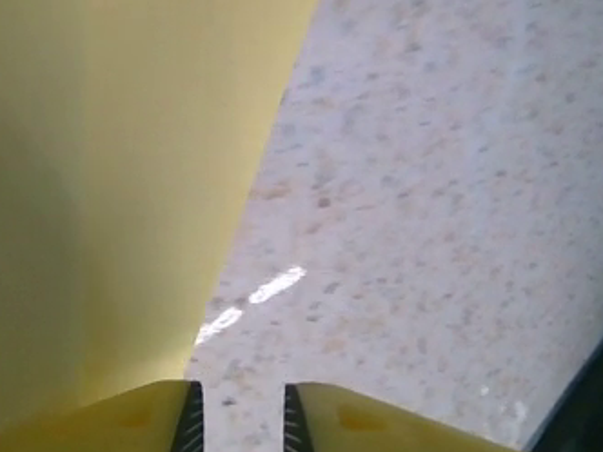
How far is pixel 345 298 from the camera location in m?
0.155

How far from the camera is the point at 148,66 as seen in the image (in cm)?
9.2

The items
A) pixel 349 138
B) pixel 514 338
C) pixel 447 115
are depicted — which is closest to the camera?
pixel 349 138

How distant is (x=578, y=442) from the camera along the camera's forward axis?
0.341 m

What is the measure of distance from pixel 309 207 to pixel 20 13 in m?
0.070

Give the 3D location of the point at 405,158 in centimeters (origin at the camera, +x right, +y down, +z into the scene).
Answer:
(2.3, -1.5, 15.7)

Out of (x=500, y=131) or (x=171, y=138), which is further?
(x=500, y=131)

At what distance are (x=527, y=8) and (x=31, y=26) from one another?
143 millimetres

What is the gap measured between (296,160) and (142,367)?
0.044 m

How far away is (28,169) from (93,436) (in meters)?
0.032

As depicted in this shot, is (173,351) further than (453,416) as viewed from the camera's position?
No

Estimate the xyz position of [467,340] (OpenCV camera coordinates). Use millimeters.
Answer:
(49, 34, 221)

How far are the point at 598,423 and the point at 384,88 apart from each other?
0.277m

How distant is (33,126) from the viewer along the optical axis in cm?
8.2

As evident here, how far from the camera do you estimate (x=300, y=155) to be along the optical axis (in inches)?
4.97

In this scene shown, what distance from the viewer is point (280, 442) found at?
15.2 cm

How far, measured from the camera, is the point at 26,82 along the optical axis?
3.11 inches

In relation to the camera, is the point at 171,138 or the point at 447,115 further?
the point at 447,115

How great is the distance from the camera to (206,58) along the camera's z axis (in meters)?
0.101

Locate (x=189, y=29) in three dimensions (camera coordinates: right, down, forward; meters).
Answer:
(-0.016, -0.027, 0.096)

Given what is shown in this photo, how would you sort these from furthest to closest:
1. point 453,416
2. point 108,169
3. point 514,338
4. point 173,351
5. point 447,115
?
1. point 514,338
2. point 453,416
3. point 447,115
4. point 173,351
5. point 108,169

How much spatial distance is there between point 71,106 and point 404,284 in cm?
10.9

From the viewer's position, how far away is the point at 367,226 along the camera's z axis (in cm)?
15.3
